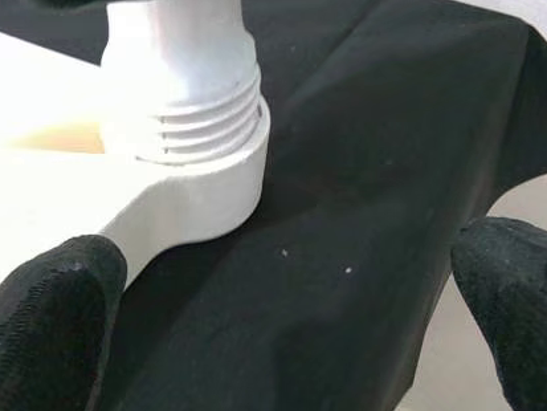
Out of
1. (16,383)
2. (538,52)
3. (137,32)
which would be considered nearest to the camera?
(16,383)

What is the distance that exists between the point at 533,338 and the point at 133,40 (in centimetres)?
14.6

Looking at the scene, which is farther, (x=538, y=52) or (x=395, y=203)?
(x=538, y=52)

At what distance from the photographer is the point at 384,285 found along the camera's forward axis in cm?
23.1

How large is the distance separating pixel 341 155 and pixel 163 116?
0.394 feet

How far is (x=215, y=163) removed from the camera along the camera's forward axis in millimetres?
204

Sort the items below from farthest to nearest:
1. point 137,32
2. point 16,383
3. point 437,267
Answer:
point 437,267 → point 137,32 → point 16,383

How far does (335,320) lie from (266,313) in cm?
2.8

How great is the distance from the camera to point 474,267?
0.311 ft

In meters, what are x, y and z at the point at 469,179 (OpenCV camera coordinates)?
(0.103, -0.014, 0.286)

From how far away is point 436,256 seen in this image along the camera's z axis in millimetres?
247

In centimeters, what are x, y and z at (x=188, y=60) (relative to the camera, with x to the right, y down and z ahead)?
(-2.8, -4.8, 17.8)

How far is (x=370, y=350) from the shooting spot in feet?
0.692

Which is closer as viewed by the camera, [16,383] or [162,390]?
[16,383]

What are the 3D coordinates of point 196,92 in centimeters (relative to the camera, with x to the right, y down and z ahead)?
(-2.6, -3.9, 18.3)

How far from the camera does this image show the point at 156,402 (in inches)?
7.32

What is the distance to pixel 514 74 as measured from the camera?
35.8 centimetres

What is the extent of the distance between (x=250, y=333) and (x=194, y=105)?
0.291ft

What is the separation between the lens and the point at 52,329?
7.3 centimetres

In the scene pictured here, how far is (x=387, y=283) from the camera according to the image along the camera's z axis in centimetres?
23.2

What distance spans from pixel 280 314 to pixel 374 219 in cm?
7.0

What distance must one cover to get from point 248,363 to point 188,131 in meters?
0.087

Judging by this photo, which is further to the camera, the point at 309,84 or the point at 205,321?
the point at 309,84
